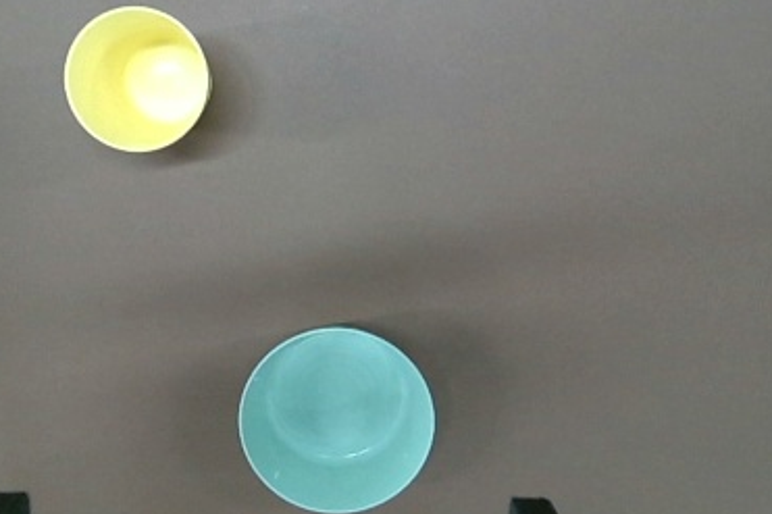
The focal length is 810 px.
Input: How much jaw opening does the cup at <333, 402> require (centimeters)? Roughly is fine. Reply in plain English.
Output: The cup at <333, 402> has a width of 12cm.
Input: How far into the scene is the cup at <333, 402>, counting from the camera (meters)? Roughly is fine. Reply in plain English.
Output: The range from the camera to the cup at <333, 402> is 0.54m.
